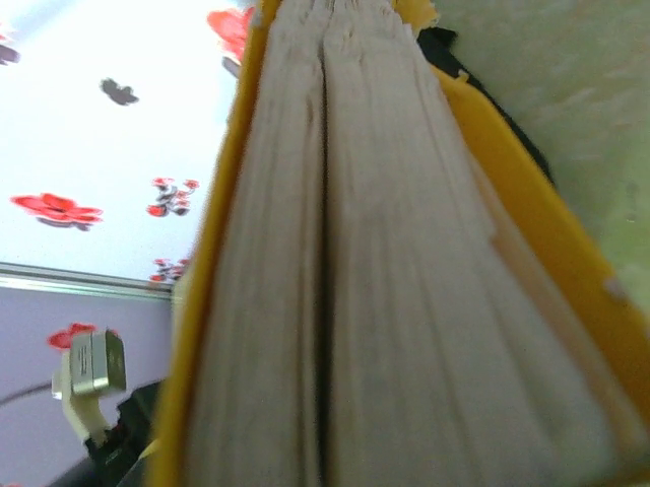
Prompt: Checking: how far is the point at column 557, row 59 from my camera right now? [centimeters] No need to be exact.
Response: 29cm, roughly.

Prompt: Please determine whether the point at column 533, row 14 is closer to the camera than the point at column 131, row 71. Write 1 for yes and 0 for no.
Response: 1

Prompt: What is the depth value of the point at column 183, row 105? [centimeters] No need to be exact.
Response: It's roughly 50cm from the lens.

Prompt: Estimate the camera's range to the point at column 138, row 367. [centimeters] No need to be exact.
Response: Its depth is about 79cm.

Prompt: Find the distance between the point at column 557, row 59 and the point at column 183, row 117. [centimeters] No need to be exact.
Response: Around 43cm.

